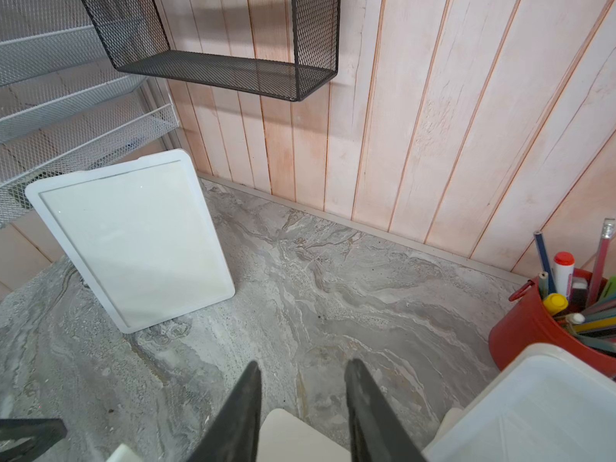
Q: Does the red pencil pot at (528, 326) lie left or right of the jaws?
a: right
b: left
A: a: right
Q: Quick one: depth of the red pencil pot?
a: 1237 mm
b: 754 mm
c: 281 mm
d: 460 mm
A: c: 281 mm
